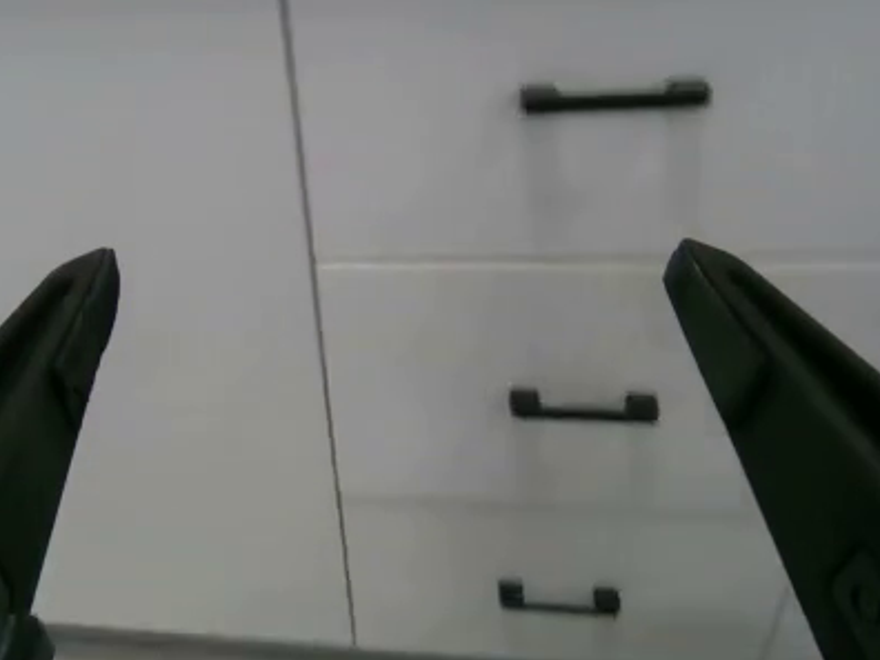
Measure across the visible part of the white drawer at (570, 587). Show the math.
Real size ≈ 36.2 cm
Endpoints: (353, 576), (779, 598)
Size in the image = √((779 - 353)² + (598 - 576)²) = 427 px
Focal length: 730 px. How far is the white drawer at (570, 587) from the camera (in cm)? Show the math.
Distance = focal length · real size / size in the image = 730 · 36.2 / 427 = 61.9 cm
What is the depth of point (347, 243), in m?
0.492
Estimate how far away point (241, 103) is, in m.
0.451
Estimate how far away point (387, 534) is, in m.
0.621
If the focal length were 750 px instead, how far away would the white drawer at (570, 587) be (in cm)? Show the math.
Distance = focal length · real size / size in the image = 750 · 36.2 / 427 = 63.6 cm
